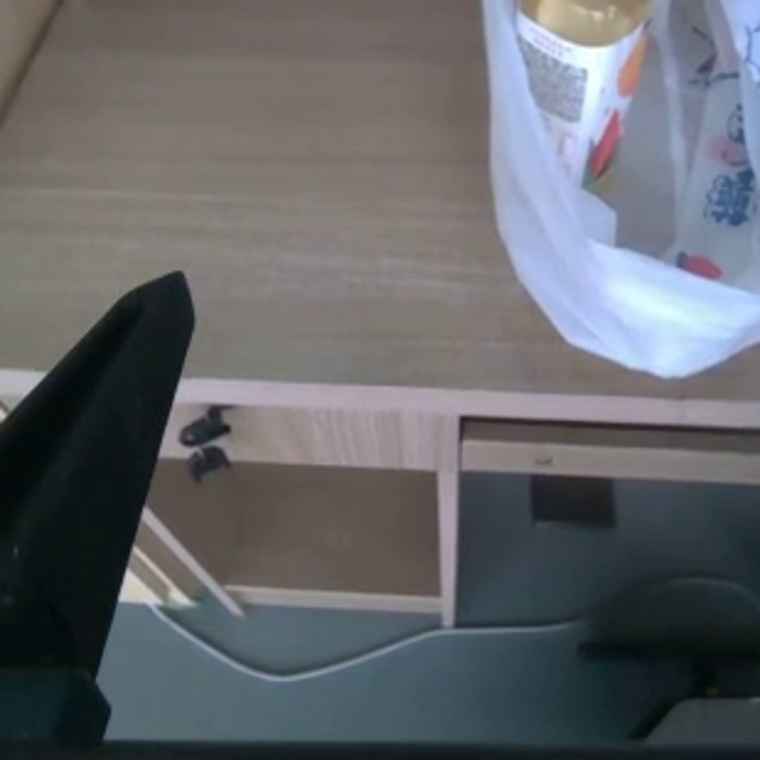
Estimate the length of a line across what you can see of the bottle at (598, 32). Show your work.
True span ≈ 6.5 cm
Edges: (516, 22), (646, 39)
Span in the image = √((646 − 516)² + (39 − 22)²) = 131 px
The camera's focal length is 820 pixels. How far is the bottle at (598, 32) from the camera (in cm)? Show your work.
Depth = focal length × true span / span in the image = 820 × 6.5 / 131 = 40.7 cm
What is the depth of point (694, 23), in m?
0.555
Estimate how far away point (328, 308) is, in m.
0.458
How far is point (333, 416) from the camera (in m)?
0.494
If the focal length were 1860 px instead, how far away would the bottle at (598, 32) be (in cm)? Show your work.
Depth = focal length × true span / span in the image = 1860 × 6.5 / 131 = 92.3 cm
